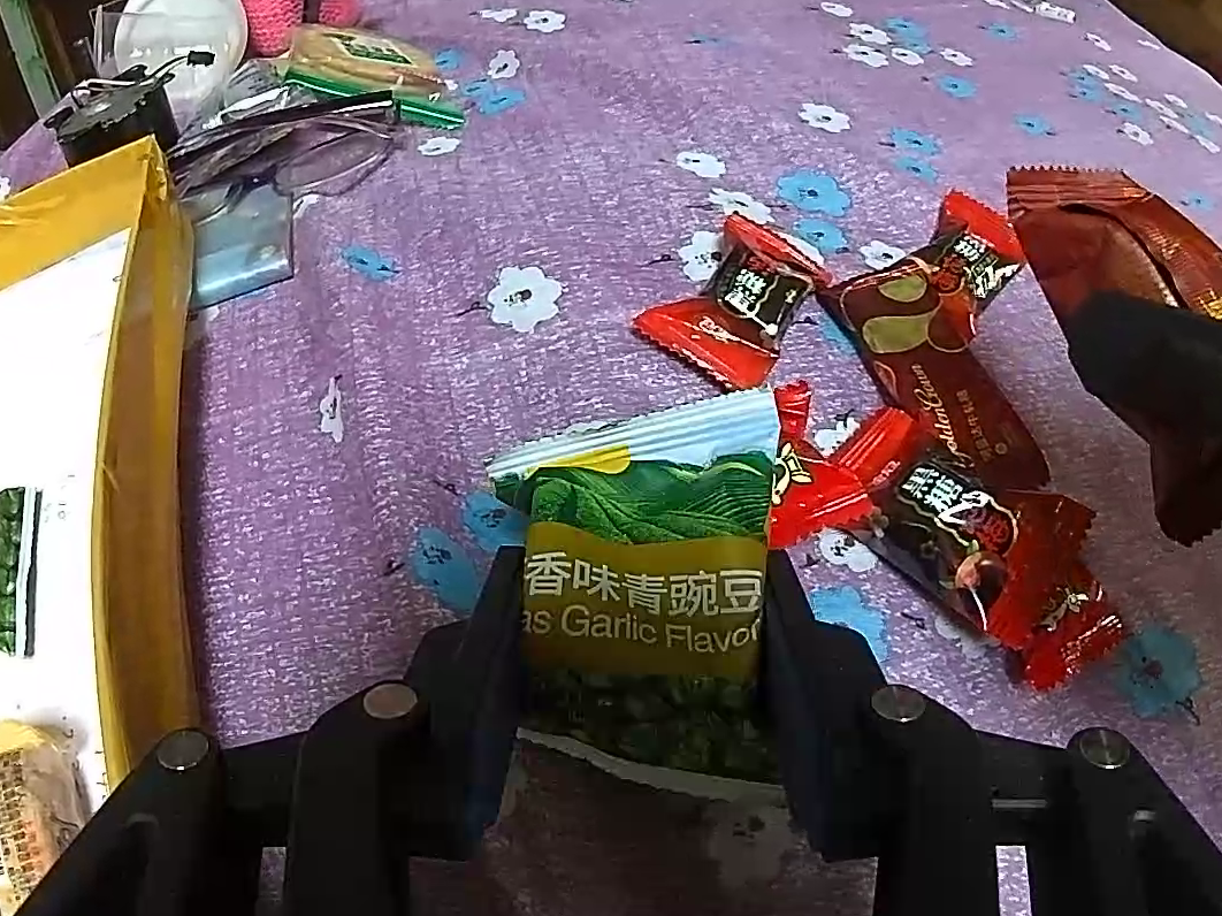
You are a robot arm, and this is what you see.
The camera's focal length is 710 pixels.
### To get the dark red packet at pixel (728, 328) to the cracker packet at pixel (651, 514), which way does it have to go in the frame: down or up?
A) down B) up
A

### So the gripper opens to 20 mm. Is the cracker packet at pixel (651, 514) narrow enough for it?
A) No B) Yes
A

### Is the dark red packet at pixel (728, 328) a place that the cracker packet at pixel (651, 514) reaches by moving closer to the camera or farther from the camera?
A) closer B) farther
B

